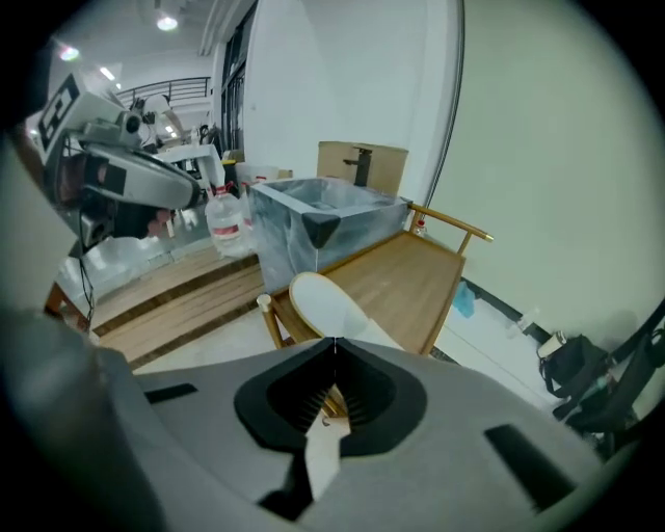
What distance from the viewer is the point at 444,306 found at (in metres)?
0.346

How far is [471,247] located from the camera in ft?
2.137

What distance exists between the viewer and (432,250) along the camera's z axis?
0.577 metres

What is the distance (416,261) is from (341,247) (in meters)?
0.289

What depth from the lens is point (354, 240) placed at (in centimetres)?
44.2

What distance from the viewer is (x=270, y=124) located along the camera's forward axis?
1210mm

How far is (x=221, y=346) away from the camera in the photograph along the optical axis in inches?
30.45

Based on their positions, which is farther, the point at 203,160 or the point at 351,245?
the point at 203,160

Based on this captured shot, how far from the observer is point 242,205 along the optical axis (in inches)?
41.74

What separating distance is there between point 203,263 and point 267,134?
1439 mm

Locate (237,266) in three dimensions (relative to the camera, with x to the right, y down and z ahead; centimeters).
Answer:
(-76.2, 4.3, 113.8)

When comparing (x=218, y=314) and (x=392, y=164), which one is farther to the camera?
(x=218, y=314)

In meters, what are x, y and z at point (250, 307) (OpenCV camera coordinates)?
(-0.570, 0.323, 0.996)

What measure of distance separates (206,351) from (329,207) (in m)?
1.148

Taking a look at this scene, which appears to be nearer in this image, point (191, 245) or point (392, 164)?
point (392, 164)

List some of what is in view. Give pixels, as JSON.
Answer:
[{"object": "slippers", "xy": [322, 303]}]

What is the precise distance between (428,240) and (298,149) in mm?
1167

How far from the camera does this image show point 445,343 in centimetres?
75.1
